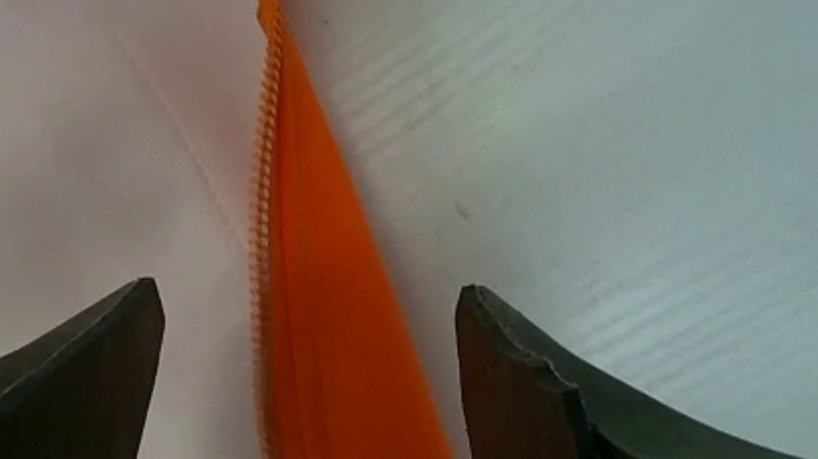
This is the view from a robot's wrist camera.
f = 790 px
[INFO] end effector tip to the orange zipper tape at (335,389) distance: 3 centimeters
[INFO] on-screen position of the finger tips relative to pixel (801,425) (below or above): above
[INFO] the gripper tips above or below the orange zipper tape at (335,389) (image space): above
